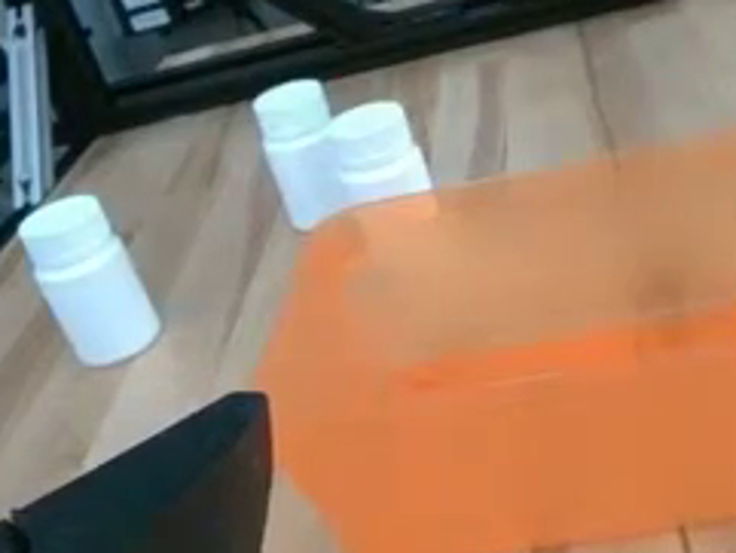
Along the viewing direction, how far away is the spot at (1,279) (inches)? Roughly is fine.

24 in

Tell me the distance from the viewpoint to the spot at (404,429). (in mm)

264 mm

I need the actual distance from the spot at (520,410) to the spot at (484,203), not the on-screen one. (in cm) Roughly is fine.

12 cm

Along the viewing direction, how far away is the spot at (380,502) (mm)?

284 mm

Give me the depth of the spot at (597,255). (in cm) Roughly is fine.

36 cm

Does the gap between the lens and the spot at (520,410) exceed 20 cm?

Yes

